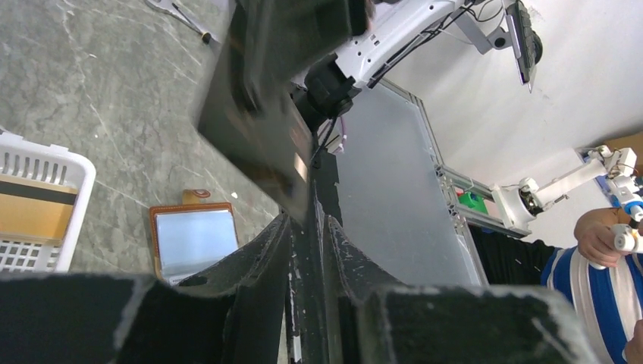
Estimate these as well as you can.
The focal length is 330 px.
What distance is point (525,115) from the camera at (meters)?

Estimated at 1.550 m.

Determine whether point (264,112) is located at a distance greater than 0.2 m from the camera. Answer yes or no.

No.

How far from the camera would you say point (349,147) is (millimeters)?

The camera is 705 mm from point (349,147).

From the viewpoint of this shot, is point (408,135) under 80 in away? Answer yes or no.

Yes.

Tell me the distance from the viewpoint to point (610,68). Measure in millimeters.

Somewhere near 1350 mm.

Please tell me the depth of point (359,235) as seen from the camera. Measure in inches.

23.2 in or so.

